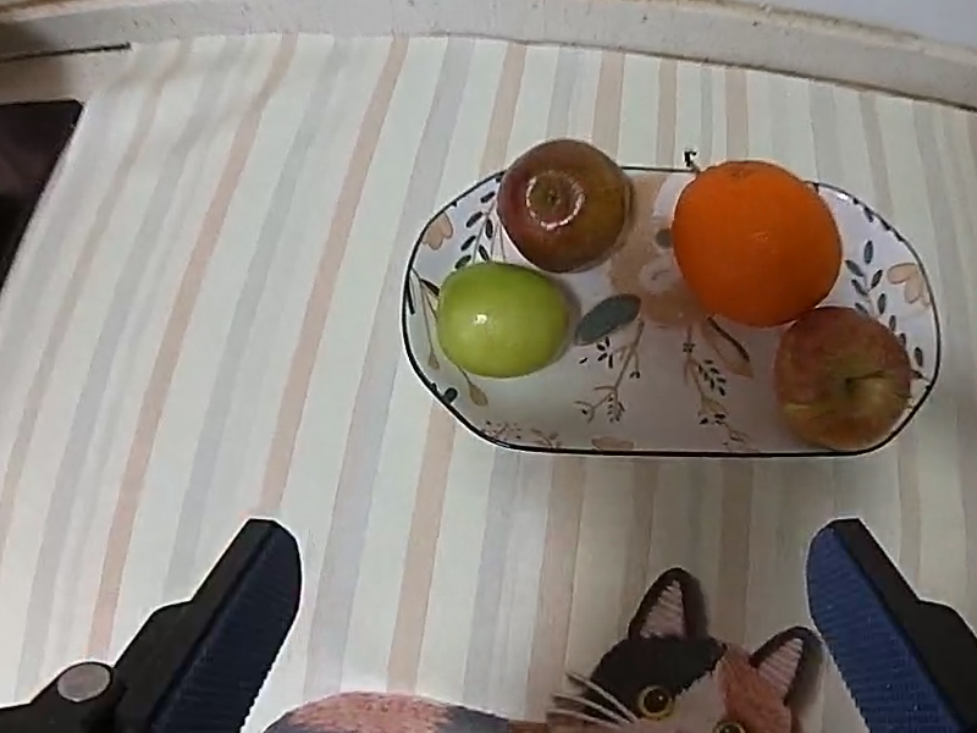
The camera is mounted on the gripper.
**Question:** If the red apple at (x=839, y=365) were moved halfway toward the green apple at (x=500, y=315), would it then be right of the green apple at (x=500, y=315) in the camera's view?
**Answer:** Yes

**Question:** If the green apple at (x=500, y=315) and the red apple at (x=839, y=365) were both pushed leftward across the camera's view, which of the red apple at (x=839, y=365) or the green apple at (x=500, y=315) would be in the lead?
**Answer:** The green apple

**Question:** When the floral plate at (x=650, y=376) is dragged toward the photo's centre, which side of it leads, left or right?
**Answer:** Left

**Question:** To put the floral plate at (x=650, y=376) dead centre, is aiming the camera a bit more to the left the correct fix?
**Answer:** No

